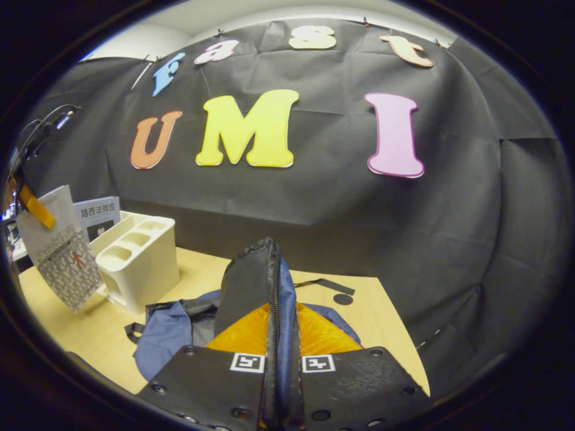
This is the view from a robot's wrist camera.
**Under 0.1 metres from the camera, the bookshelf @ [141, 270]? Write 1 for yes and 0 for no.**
0

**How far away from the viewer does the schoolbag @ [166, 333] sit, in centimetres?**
24.3 centimetres

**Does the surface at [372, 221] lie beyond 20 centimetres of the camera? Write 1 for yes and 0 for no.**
1

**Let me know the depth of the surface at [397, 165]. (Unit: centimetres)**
46.9 centimetres

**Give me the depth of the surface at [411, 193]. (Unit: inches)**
18.8 inches

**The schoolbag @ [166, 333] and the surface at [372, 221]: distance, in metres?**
0.588 metres

